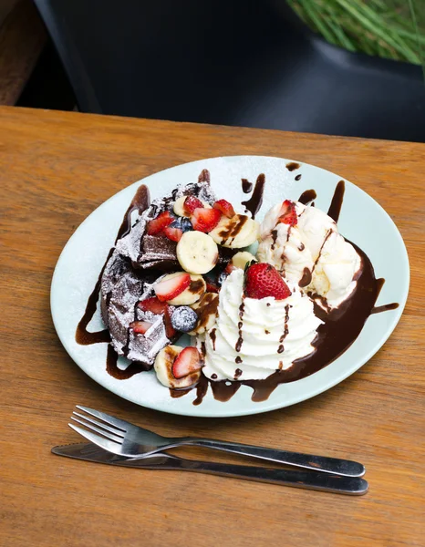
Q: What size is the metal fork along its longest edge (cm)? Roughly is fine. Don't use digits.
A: twenty centimetres
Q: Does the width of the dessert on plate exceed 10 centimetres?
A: yes
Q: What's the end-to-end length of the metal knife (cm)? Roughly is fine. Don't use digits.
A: twenty centimetres
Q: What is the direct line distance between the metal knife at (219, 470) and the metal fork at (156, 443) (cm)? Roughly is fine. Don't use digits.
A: five centimetres
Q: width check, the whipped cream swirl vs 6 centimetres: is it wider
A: yes
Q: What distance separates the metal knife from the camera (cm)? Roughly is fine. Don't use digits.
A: sixty-seven centimetres
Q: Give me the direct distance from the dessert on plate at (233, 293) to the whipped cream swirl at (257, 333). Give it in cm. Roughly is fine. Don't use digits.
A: four centimetres
